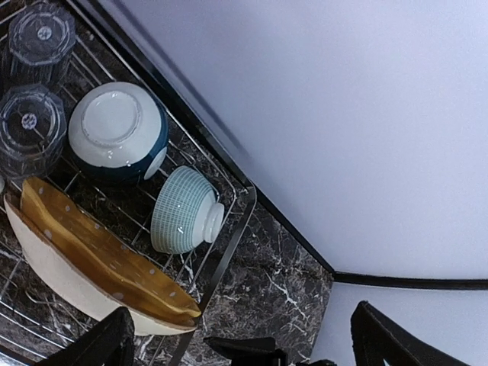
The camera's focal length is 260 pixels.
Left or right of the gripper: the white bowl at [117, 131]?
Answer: left
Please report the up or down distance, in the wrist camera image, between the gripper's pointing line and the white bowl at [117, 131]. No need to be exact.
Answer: up 43 mm
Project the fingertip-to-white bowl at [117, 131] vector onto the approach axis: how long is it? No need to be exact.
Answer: 151 mm
